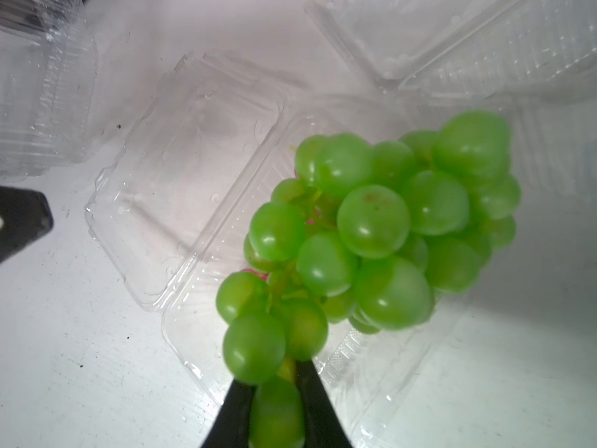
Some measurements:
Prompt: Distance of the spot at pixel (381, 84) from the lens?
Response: About 8.3 in

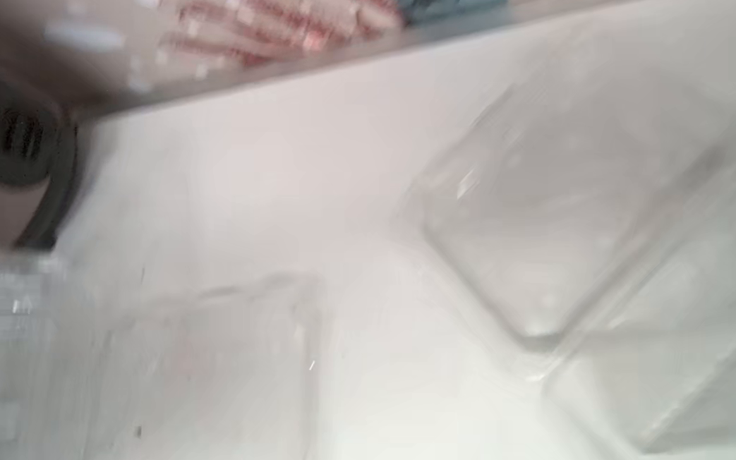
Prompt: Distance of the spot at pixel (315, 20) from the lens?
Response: About 16.1 in

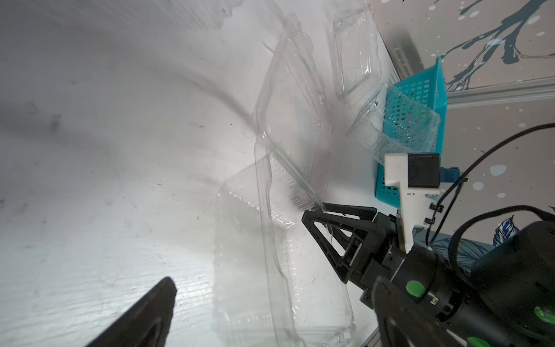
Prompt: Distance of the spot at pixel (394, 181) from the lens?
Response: About 8.0 in

